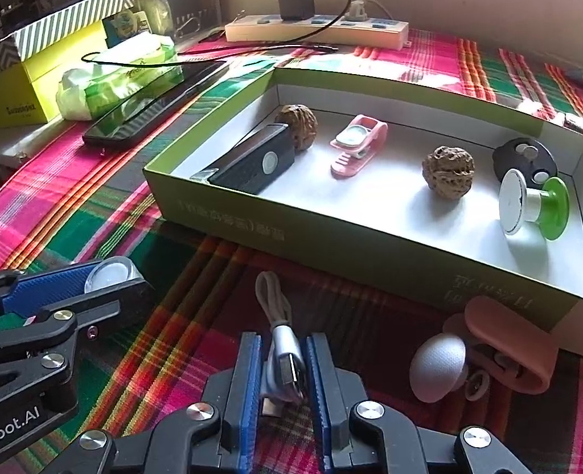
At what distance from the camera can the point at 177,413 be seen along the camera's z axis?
7.2 centimetres

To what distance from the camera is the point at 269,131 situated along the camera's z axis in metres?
0.193

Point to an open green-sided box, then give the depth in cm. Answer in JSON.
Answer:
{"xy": [339, 244], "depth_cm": 13.7}

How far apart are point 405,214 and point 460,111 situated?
9.7 cm

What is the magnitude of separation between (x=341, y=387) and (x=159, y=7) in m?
0.586

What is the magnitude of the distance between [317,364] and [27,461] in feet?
0.463

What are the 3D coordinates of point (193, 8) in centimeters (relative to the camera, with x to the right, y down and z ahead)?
(-16.7, -40.7, 50.7)

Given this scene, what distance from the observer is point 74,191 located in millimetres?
230

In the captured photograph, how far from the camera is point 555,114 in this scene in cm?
26.3

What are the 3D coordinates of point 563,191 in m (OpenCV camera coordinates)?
(0.137, -0.025, 0.136)

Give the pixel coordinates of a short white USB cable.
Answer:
(282, 363)

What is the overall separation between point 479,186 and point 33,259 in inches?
11.27

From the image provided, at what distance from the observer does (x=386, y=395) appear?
4.61 inches

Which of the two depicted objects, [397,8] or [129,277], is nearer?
[129,277]

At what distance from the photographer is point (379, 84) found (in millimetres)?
224

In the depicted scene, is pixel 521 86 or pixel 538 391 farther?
pixel 521 86

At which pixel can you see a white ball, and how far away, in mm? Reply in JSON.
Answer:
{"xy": [439, 366], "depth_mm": 101}

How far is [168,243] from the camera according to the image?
7.11 inches

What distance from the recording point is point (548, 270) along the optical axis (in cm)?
14.3

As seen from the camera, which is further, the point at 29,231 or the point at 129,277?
the point at 29,231

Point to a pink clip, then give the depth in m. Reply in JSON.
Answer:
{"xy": [510, 343], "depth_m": 0.101}
